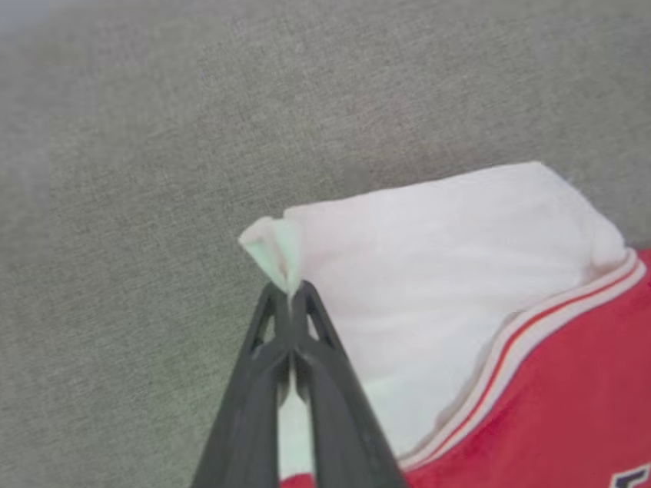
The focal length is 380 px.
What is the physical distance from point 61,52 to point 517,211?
227mm

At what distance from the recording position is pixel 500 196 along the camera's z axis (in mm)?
175

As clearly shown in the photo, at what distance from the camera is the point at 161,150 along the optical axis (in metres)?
0.17

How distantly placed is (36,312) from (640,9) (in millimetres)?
348

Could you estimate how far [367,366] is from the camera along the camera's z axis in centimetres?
16.0

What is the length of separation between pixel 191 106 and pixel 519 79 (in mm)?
162

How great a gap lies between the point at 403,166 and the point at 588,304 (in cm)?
10.6

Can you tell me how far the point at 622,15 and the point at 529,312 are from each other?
0.17 m

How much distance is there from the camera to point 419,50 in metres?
0.18

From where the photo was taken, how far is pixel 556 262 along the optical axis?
17.7 cm

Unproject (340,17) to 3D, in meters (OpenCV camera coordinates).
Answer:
(0.007, -0.112, 0.182)

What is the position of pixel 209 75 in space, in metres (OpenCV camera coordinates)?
(-0.056, -0.081, 0.172)

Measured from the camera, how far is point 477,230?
0.582 ft

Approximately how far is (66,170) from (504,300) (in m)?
0.21

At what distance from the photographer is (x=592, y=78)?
0.646 ft

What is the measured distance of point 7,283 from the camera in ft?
0.52

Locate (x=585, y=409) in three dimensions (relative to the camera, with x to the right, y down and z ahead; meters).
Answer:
(0.119, 0.076, 0.182)

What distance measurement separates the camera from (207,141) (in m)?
0.17
